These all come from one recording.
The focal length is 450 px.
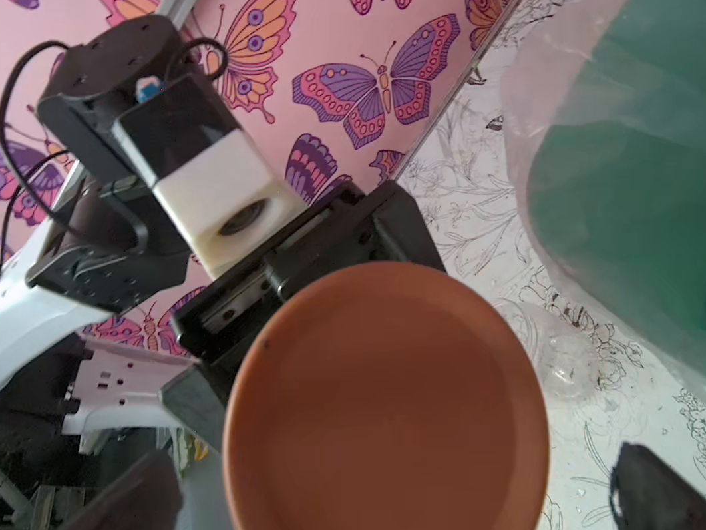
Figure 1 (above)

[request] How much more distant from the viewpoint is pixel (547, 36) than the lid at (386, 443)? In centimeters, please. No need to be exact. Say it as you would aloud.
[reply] Twelve centimetres
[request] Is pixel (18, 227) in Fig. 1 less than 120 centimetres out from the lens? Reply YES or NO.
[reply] YES
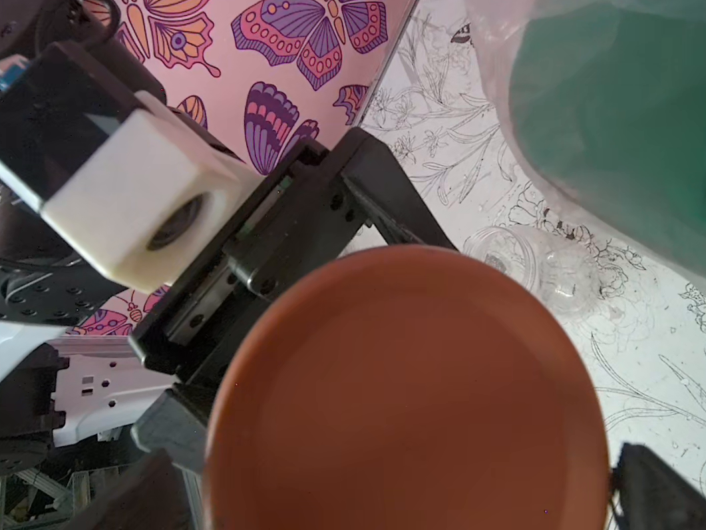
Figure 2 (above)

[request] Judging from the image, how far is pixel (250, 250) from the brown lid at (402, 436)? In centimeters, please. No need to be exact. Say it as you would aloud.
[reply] Ten centimetres
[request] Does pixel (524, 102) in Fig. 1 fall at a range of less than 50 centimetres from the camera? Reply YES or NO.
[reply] YES
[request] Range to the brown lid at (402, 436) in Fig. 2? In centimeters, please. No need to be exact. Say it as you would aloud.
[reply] Nine centimetres
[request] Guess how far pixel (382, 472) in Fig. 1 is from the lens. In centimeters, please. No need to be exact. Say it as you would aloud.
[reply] Eleven centimetres
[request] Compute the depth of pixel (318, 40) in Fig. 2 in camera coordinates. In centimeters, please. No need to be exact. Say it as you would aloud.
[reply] Sixty-seven centimetres
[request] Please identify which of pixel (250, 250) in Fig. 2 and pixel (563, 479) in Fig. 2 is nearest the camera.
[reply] Pixel (563, 479) in Fig. 2
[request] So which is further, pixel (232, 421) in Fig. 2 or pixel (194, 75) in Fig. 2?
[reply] Pixel (194, 75) in Fig. 2
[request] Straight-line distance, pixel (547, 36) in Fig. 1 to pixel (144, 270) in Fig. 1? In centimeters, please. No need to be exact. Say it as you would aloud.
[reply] Twenty-six centimetres
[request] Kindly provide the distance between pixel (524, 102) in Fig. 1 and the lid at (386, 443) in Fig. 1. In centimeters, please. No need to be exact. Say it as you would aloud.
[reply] Nineteen centimetres
